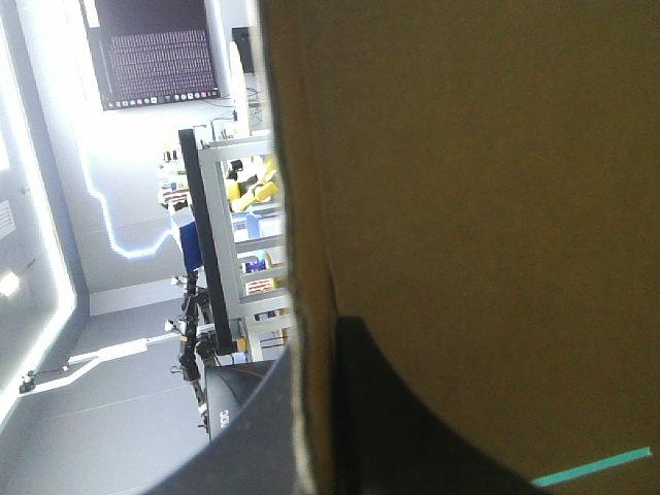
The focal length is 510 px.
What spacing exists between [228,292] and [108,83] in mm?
3814

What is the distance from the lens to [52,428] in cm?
390.7

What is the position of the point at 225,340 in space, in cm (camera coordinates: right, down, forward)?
(-35.7, 42.2, 181.6)

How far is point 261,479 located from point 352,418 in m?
0.022

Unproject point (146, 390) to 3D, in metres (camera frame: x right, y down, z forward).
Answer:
(-1.463, 1.378, 4.205)

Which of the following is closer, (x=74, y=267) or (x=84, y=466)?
(x=84, y=466)

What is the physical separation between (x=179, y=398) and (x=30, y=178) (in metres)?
2.366

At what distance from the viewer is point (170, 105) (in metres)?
5.005

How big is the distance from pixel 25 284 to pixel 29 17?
233.6cm

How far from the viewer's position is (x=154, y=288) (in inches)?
208.13

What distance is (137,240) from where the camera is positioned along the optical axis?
5219 mm

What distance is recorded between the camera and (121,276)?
5275 millimetres

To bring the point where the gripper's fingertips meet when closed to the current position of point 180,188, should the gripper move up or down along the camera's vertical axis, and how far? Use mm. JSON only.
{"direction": "up", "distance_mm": 199}

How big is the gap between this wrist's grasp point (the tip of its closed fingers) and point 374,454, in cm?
5.3

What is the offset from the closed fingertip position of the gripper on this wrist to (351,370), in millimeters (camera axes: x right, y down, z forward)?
(3, -5, -29)

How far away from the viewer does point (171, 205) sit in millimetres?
2551

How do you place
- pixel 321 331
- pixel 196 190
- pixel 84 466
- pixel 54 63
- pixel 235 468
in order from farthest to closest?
pixel 54 63, pixel 84 466, pixel 196 190, pixel 321 331, pixel 235 468

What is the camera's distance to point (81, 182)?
4949 millimetres

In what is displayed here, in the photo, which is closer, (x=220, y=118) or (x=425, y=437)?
(x=425, y=437)

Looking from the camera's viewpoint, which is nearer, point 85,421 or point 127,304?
point 85,421

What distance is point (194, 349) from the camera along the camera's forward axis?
2007 millimetres

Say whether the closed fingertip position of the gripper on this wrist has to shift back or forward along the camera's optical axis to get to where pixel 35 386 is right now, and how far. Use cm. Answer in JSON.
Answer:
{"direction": "forward", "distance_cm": 220.1}

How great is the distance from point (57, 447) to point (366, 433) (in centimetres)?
446.2

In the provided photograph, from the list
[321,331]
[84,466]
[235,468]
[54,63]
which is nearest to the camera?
[235,468]

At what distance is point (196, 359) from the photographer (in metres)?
2.029

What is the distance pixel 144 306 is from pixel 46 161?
5.535ft

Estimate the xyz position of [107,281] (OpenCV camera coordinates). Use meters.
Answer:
(-2.228, 0.603, 5.249)
